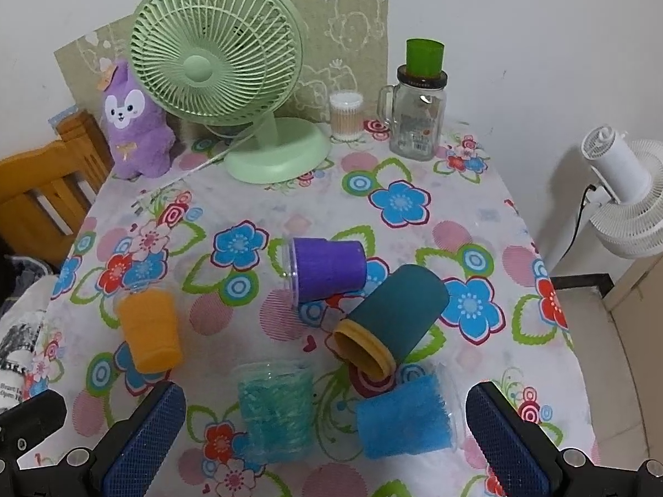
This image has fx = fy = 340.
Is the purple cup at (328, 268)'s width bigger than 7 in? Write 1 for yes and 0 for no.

0

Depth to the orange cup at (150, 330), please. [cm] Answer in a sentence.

In this image, the depth of the orange cup at (150, 330) is roughly 30.8 cm.

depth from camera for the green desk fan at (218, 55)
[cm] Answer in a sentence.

The camera is separated from the green desk fan at (218, 55) by 27.9 cm.

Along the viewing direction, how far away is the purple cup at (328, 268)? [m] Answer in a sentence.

The distance between the lens and the purple cup at (328, 268) is 0.327 m.

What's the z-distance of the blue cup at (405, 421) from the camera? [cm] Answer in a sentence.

In camera coordinates, the blue cup at (405, 421) has a depth of 24.0 cm.

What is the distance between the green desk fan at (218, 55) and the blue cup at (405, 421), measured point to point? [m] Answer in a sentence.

distance from the green desk fan at (218, 55) to the blue cup at (405, 421) is roughly 0.386 m

